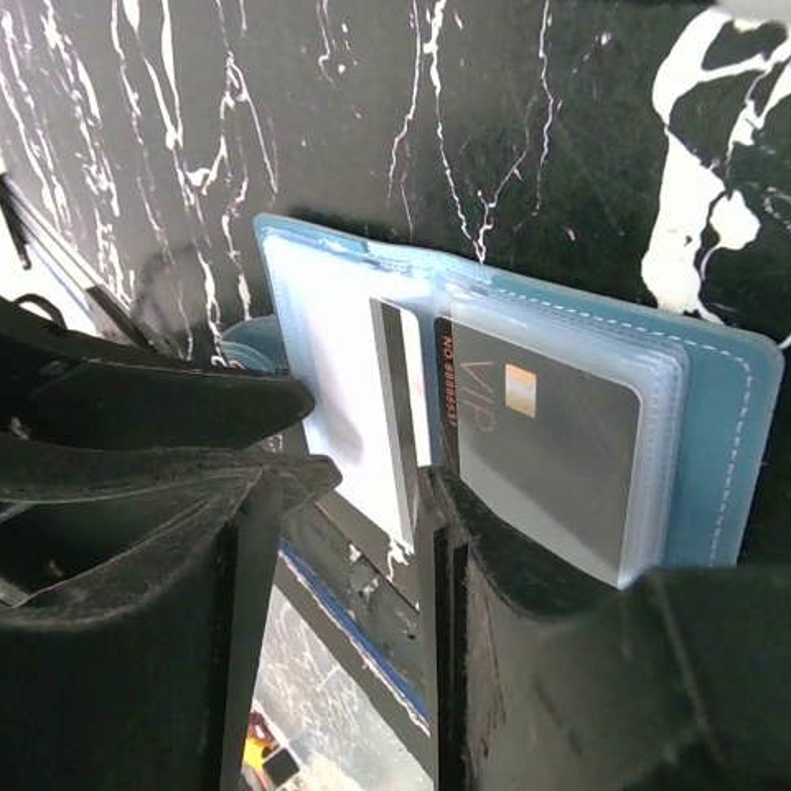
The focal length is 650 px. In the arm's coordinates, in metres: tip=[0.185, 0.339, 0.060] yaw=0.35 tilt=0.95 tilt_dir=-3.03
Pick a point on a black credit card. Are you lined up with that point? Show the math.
Black credit card: at (539, 432)
Spot straight below the gripper: (448, 421)
Offset right in the picture ≈ 0.027 m
Offset up in the picture ≈ 0.015 m
Picture right, in the arm's axes = (cos(yaw), sin(yaw)) = (cos(0.35), sin(0.35)) = (0.939, 0.343)
Picture up, in the arm's axes = (-sin(yaw), cos(yaw)) = (-0.343, 0.939)
Move = offset right * picture right + offset up * picture up = 0.027 * (0.939, 0.343) + 0.015 * (-0.343, 0.939) = (0.020, 0.023) m
Target = tip + move = (0.185, 0.339) + (0.020, 0.023) = (0.205, 0.362) m
Length of the move = sqrt(0.020^2 + 0.023^2) = 0.030 m
Lined up (within 0.02 m)? 0.030 >= 0.02, so no
